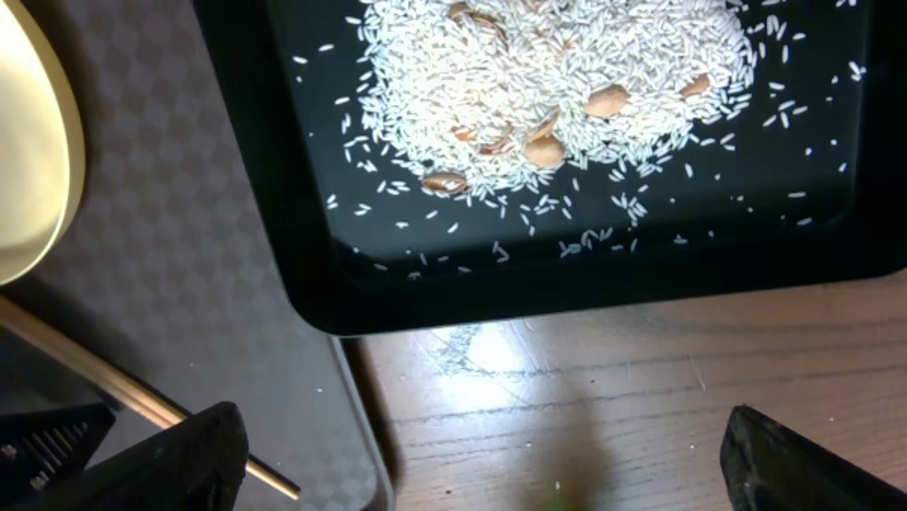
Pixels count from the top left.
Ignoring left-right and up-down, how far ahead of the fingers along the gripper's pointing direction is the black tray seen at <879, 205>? 131 mm
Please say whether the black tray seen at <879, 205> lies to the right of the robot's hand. yes
